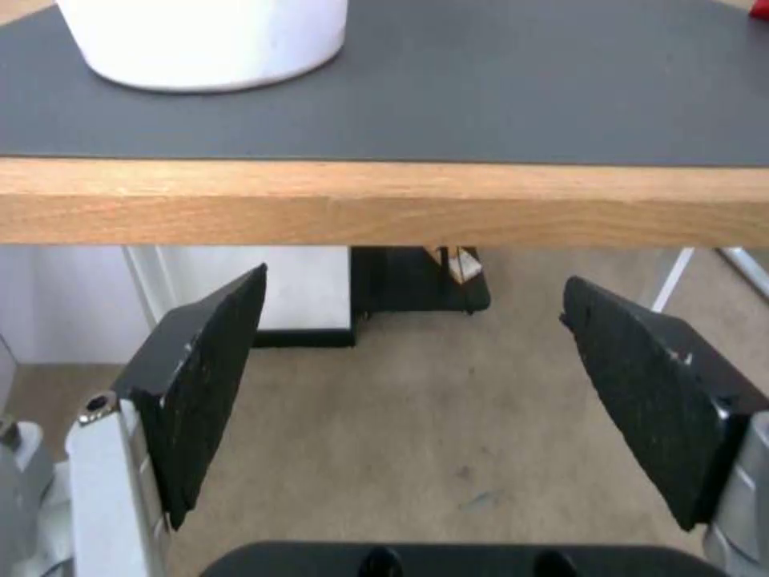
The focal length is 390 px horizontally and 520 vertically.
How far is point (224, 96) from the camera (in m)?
0.238
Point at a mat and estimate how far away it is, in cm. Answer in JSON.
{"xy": [448, 87], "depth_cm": 26.0}
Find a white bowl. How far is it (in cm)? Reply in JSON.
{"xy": [204, 39], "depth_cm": 21.7}
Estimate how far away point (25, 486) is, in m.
0.071
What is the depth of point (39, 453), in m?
0.075
